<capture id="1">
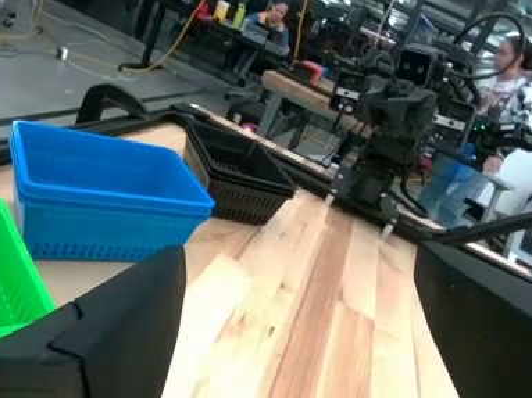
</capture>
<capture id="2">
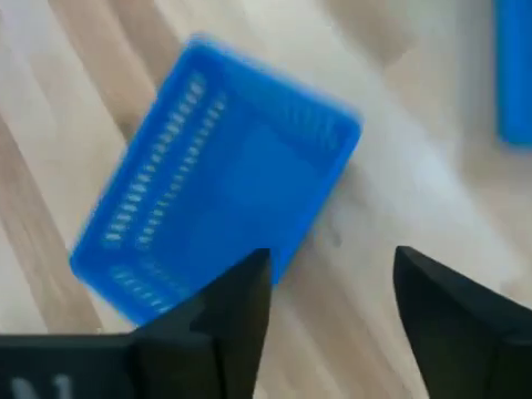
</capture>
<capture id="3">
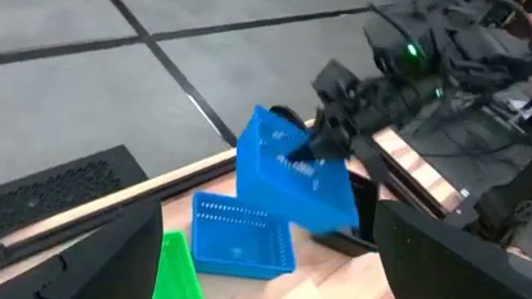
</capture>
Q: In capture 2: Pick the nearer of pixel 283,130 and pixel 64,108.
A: pixel 283,130
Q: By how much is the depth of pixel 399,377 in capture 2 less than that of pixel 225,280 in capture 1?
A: 218 millimeters
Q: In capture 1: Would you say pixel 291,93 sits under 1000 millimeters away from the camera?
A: nope
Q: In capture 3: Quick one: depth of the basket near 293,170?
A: 562 millimeters
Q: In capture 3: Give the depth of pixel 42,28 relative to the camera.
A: 2104 millimeters
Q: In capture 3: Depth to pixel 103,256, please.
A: 71 millimeters
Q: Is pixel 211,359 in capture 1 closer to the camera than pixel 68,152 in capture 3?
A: yep
